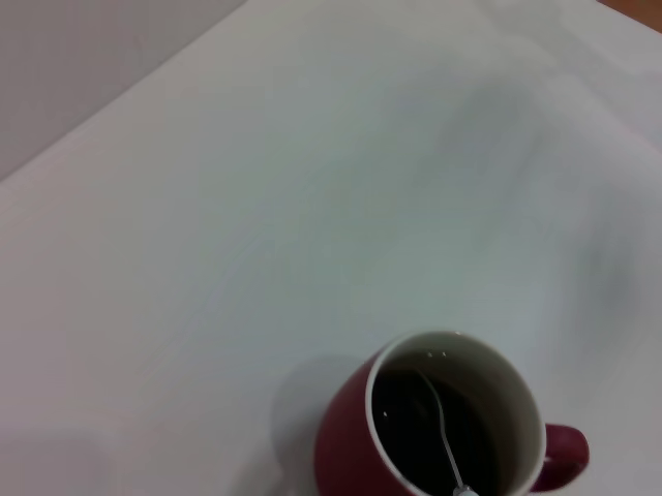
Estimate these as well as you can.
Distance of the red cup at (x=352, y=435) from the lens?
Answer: 26.1 centimeters
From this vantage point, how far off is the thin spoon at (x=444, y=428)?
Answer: 31.7 centimeters
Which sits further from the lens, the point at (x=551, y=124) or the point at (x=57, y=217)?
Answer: the point at (x=551, y=124)
